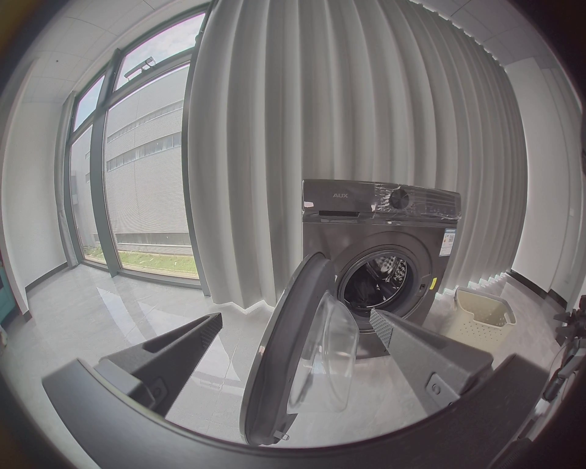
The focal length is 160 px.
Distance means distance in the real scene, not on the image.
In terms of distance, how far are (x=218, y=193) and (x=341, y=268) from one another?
75.0cm

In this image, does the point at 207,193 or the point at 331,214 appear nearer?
the point at 331,214

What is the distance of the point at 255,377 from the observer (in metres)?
0.130

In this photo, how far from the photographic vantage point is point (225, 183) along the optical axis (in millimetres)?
793

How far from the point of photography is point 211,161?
0.789m

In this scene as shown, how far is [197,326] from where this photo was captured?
0.070 m

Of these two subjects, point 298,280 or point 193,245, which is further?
point 193,245

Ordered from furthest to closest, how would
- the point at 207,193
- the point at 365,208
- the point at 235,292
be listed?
1. the point at 235,292
2. the point at 207,193
3. the point at 365,208

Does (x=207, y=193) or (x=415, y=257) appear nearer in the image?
(x=415, y=257)

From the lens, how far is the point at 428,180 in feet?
2.503

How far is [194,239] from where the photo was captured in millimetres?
997

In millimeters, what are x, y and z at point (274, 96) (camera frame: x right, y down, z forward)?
(-92, -723, 664)

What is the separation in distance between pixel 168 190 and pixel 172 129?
1.580 feet

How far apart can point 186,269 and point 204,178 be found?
982mm

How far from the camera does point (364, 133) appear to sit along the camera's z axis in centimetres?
75.8

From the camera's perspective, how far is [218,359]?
654 mm

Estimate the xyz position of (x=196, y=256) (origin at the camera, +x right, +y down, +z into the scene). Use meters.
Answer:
(-0.694, 0.164, 1.042)

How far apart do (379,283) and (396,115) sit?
989mm

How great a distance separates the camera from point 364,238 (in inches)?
18.35

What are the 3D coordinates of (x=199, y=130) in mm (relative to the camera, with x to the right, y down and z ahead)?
(-523, -581, 715)

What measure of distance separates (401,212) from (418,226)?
0.090 m

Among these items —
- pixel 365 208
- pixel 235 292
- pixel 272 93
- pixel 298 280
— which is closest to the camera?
pixel 298 280

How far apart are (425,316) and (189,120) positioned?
157.0 centimetres
